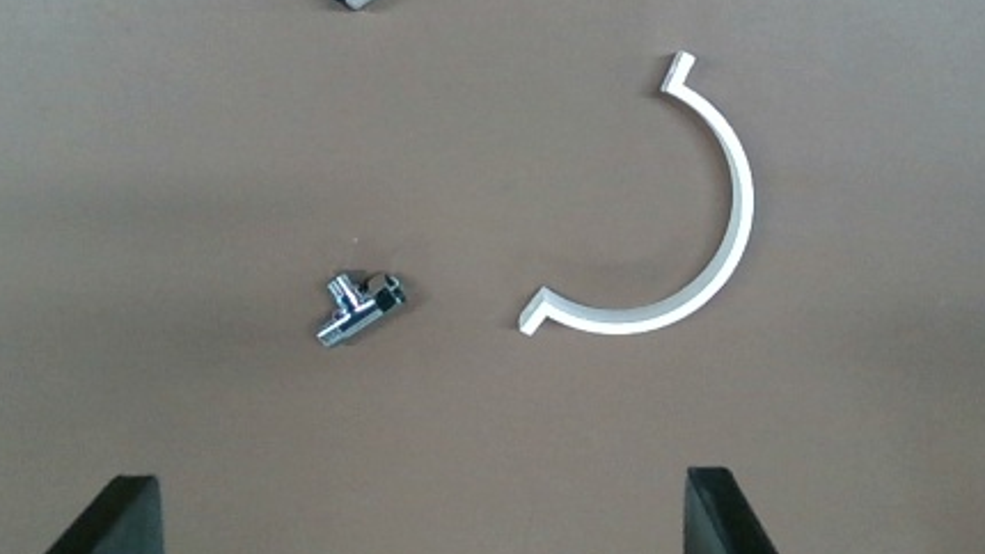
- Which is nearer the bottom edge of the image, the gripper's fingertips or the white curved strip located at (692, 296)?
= the gripper's fingertips
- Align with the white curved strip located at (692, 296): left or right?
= right
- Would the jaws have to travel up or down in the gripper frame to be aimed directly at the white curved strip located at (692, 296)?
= down
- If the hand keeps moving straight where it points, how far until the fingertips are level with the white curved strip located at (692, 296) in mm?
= 369
